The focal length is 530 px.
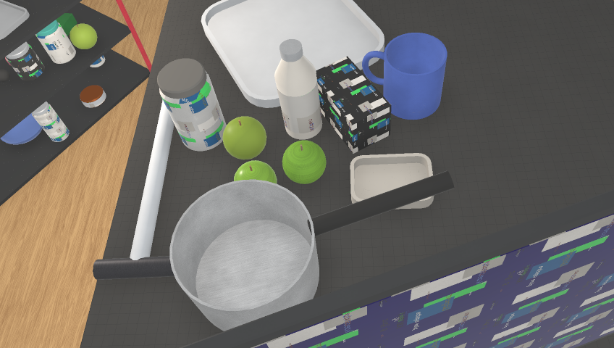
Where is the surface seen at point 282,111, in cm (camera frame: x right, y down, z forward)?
(-3.6, -9.2, 78.7)

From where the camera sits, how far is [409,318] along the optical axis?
0.271m

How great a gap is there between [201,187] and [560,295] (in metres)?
0.553

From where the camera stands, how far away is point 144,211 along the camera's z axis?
74.1cm

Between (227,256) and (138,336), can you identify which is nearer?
(138,336)

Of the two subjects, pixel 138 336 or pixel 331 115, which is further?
pixel 331 115

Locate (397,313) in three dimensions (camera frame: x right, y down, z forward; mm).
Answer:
(44, 68, 259)

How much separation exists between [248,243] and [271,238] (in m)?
0.031

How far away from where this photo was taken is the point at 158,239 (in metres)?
0.742

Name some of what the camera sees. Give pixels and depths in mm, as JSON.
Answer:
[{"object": "hammer", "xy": [145, 218], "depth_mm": 734}, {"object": "jar", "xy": [192, 104], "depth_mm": 734}, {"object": "tray", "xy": [276, 21], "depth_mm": 978}]

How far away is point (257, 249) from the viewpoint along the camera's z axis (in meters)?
0.712

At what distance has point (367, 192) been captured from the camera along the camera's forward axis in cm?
74.7

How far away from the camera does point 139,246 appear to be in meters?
0.710

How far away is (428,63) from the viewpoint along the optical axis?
824 mm

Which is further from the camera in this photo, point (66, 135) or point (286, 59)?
point (66, 135)

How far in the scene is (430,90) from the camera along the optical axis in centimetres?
77.1

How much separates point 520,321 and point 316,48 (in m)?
0.666

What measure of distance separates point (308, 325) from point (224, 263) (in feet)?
1.600
